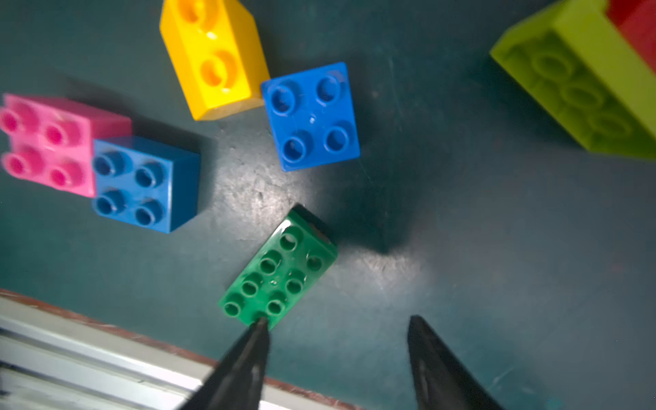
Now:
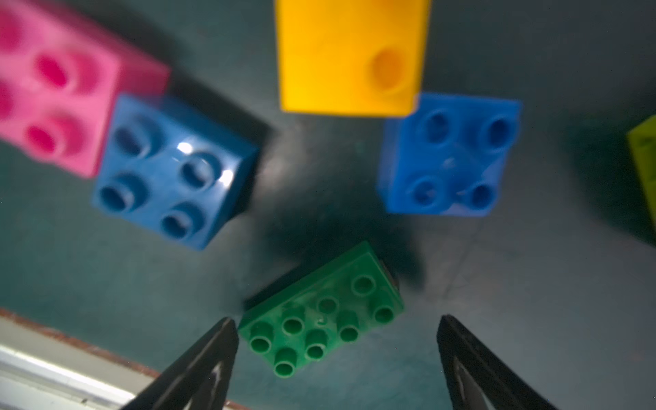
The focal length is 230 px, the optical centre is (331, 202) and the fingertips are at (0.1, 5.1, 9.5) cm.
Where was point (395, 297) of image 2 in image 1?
[321, 248]
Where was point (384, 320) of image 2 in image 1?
[317, 269]
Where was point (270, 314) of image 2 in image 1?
[235, 283]
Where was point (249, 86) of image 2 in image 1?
[182, 114]
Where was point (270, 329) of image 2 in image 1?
[240, 296]
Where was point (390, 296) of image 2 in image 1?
[315, 247]
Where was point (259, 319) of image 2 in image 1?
[230, 288]
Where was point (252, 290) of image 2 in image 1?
[231, 266]
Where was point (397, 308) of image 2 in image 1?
[329, 256]
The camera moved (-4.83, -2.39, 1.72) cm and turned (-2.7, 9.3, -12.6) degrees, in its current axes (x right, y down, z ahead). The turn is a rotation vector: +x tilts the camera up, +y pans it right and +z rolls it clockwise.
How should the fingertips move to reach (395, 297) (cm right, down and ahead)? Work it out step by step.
Match in image 1: (321, 248)
Lens distortion: small
Corrected for the turn = (321, 248) rotated by (2.7, -9.3, 12.6) degrees = (275, 230)
Shift in x = 275 − 395 = -120 px
Pixels from centre = 275 − 331 = -56 px
Depth = (focal length × move right − pixels from centre × move ahead) / shift = (230 × (-4.83) − (-56) × 1.72) / (-120) = (-1110.9 − (-96.32)) / (-120) = -1014.58 / (-120) = 8.5 cm
Right of the camera ≈ 2.3 cm
Down from the camera ≈ 3.3 cm
From the fingertips = (right, down, depth) − fingertips = (2.3, 3.3, 8.5) − (0.1, 5.1, 9.5) = (2.2, -1.8, -1.0) cm
Between the fingers? no
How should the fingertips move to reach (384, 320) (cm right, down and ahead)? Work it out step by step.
Match in image 1: (317, 269)
Lens distortion: small
Corrected for the turn = (317, 269) rotated by (2.7, -9.3, 12.6) degrees = (266, 250)
Shift in x = 266 − 384 = -118 px
Pixels from centre = 266 − 331 = -65 px
Depth = (focal length × move right − pixels from centre × move ahead) / shift = (230 × (-4.83) − (-65) × 1.72) / (-118) = (-1110.9 − (-111.8)) / (-118) = -999.1 / (-118) = 8.5 cm
Right of the camera ≈ 2.0 cm
Down from the camera ≈ 4.1 cm
From the fingertips = (right, down, depth) − fingertips = (2.0, 4.1, 8.5) − (0.1, 5.1, 9.5) = (1.9, -1.0, -1.0) cm
Between the fingers? maybe
